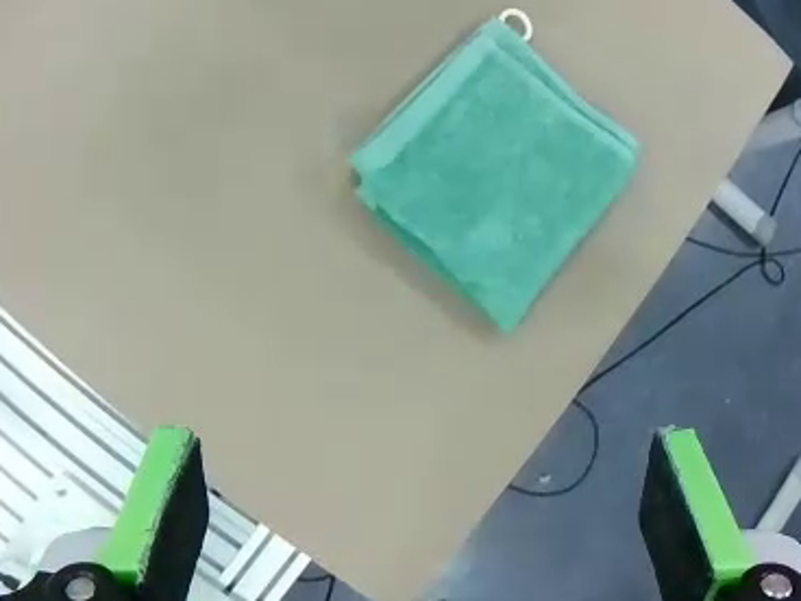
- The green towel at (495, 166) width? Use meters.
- 0.168 meters
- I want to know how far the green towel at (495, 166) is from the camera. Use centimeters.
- 59.2 centimeters
